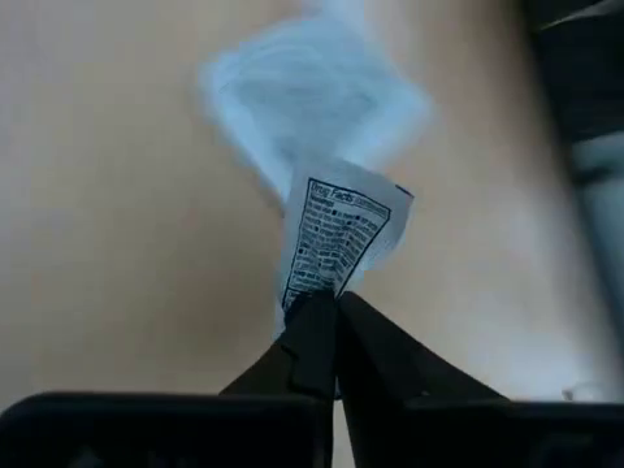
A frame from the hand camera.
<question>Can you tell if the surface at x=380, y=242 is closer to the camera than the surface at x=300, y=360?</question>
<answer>no</answer>
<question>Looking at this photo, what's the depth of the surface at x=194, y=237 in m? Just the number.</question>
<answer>0.103</answer>
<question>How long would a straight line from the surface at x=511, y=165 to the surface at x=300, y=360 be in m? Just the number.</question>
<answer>0.122</answer>
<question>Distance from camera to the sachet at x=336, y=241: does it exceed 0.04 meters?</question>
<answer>yes</answer>
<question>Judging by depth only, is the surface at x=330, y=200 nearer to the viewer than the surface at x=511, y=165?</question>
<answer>yes</answer>
